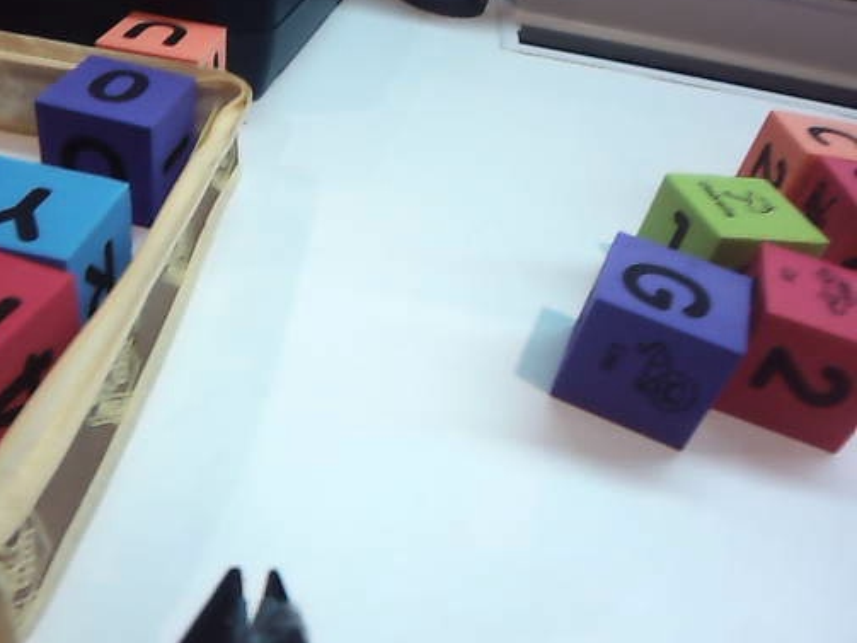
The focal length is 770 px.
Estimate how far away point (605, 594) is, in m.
0.23
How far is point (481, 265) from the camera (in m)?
0.36
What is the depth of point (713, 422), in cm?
30.0
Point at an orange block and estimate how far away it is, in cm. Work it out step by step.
Location: (143, 33)
Edge pixels: (113, 29), (226, 49)
Apparent size = √((226 - 113)² + (49 - 29)²) = 115 px
Actual size ≈ 5.6 cm
Depth = focal length × actual size / apparent size = 770 × 5.6 / 115 = 37.5 cm
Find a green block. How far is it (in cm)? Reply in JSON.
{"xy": [714, 219], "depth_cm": 32.2}
